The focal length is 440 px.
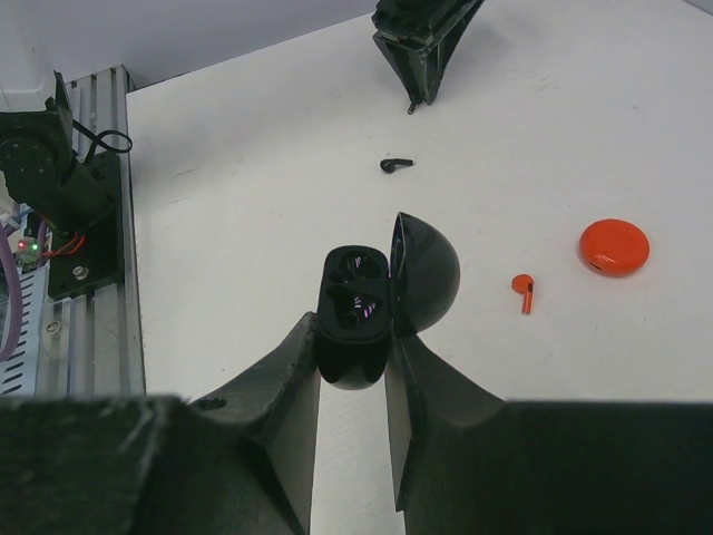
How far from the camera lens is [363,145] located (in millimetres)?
463

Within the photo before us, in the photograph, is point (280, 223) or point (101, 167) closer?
point (280, 223)

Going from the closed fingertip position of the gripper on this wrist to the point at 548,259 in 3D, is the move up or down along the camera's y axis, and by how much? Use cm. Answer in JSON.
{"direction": "up", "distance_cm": 2.7}

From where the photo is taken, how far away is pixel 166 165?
0.492 metres

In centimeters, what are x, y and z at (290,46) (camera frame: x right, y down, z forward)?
(-9.5, -31.3, 60.2)

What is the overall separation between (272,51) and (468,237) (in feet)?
1.364

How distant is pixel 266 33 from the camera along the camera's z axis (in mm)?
676

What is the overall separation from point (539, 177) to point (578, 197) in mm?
40

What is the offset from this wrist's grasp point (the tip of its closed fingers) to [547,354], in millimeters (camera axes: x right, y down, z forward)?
(138, 43, 162)

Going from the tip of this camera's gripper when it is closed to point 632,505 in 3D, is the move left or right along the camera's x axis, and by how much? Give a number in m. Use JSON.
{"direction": "right", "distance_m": 0.020}

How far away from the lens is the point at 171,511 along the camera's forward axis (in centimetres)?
3.7

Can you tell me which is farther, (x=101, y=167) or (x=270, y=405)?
(x=101, y=167)

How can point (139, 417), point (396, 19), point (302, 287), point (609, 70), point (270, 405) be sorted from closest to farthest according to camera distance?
point (139, 417) → point (270, 405) → point (302, 287) → point (396, 19) → point (609, 70)

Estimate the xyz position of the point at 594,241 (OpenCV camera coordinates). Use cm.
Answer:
(18.6, -2.3, 33.8)

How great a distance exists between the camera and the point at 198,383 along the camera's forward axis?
0.336 m

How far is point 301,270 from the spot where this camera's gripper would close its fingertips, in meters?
0.240

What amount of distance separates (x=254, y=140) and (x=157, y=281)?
19.6 cm

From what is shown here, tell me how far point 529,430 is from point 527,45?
601 mm

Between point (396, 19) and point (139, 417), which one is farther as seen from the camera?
point (396, 19)

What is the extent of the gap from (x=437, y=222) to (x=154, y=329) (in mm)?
265

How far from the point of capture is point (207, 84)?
0.577m

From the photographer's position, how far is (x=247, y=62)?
1.945 ft

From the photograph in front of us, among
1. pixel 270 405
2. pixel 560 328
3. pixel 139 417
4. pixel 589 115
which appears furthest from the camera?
pixel 589 115

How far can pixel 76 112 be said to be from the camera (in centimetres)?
58.6

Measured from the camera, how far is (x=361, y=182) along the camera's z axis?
0.433 m

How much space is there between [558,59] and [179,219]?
0.462 meters

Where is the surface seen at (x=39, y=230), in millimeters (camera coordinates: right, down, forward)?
(-340, -43, 458)
